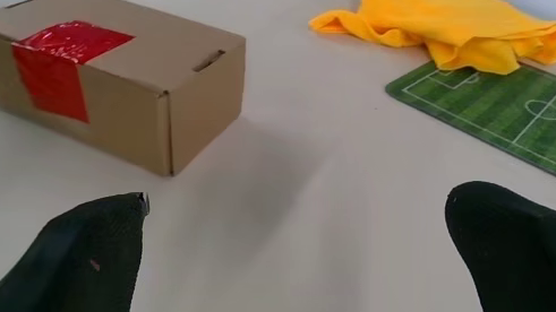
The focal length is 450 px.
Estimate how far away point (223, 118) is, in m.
0.308
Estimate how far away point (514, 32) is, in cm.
47.4
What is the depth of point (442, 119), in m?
0.380
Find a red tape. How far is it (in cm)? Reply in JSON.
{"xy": [46, 58], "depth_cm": 25.2}
